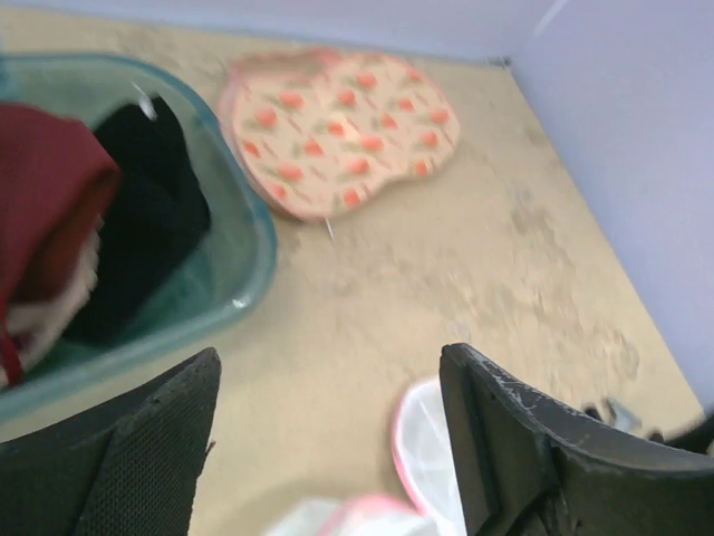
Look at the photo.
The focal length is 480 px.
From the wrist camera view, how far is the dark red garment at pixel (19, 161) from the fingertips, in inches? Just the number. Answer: 10.4
